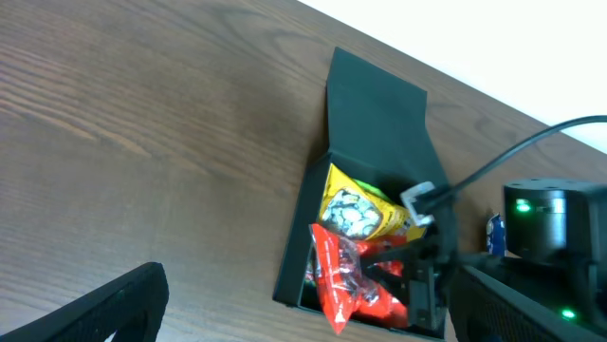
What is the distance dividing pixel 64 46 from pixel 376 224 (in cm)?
44.6

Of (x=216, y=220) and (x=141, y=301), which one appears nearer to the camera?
(x=141, y=301)

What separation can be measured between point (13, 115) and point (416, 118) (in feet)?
1.869

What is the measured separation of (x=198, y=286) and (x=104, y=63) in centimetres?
30.2

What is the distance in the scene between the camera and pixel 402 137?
0.487 metres

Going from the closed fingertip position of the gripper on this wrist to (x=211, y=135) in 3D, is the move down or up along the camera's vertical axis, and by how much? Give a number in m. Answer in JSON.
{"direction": "up", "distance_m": 0.081}

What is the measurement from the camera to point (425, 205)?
0.301 metres

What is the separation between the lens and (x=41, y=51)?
0.363m

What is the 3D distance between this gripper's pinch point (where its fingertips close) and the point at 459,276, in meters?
0.047

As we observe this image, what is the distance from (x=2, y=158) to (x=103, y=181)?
96 millimetres

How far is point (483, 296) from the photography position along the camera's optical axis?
78 mm

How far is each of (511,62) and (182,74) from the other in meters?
0.592

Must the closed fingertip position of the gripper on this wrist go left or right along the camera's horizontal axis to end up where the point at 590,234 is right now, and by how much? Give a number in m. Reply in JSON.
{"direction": "right", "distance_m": 0.201}

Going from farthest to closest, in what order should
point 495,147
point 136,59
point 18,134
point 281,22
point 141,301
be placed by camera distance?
1. point 495,147
2. point 281,22
3. point 136,59
4. point 18,134
5. point 141,301

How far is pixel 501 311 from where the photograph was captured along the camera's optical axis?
0.071 m

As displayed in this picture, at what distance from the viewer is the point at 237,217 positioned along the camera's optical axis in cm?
39.3

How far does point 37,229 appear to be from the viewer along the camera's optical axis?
315 millimetres

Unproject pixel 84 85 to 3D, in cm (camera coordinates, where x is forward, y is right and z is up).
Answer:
(37.0, -26.9, 10.3)

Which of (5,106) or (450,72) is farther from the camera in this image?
(450,72)

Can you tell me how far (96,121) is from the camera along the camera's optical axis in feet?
1.194

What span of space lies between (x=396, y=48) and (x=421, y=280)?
0.467 metres

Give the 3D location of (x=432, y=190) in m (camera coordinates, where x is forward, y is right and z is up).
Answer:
(0.307, 0.127, -0.019)

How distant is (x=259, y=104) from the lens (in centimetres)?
45.0

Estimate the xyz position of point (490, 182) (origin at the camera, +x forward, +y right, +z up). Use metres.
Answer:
(0.585, 0.353, -0.022)

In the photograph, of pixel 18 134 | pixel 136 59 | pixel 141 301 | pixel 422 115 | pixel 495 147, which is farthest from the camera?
pixel 495 147

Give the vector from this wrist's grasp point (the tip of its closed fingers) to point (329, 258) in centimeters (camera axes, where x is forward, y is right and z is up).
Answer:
(23.3, 2.6, -6.0)
